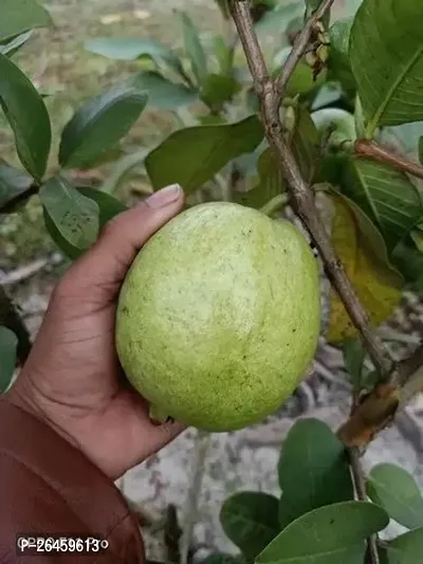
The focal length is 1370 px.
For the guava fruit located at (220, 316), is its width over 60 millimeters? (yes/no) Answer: yes
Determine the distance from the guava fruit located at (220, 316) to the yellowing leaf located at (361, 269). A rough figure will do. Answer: 133 millimeters
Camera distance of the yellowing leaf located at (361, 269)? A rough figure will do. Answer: 710 millimeters
